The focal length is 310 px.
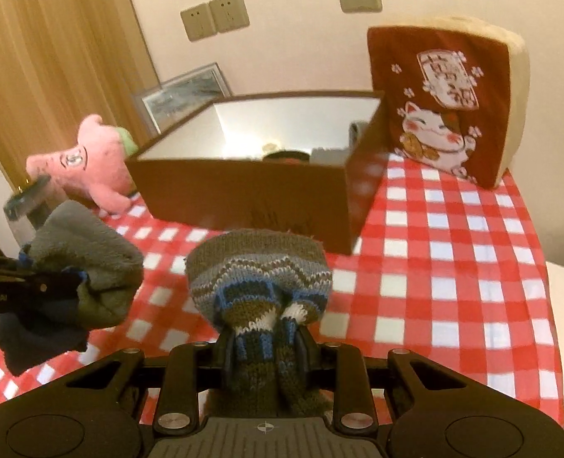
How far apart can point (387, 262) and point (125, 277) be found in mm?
265

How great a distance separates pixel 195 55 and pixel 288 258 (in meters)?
0.74

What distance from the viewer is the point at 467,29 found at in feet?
0.94

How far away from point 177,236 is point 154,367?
38.4 centimetres

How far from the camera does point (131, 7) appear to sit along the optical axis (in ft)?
1.98

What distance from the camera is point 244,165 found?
12.88 inches

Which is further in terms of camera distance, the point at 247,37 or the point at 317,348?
the point at 247,37

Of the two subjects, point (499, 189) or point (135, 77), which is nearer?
point (499, 189)

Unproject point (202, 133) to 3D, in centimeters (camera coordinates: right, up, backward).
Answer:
(-15.2, 18.8, -57.2)

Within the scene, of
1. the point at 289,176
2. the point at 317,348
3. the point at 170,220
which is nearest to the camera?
the point at 317,348

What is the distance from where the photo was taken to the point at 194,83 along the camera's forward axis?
0.65m

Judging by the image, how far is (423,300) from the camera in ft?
0.94

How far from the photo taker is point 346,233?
1.081 feet

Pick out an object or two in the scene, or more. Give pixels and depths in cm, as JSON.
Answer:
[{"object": "red lucky-cat cushion", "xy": [445, 106], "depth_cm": 37.5}, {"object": "grey sock", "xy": [91, 268], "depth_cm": 19.5}]

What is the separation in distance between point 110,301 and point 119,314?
1.3 centimetres

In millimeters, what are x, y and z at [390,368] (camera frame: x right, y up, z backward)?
(33, -40, -82)

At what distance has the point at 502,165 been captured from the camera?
0.36 m

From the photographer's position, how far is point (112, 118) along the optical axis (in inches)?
24.87
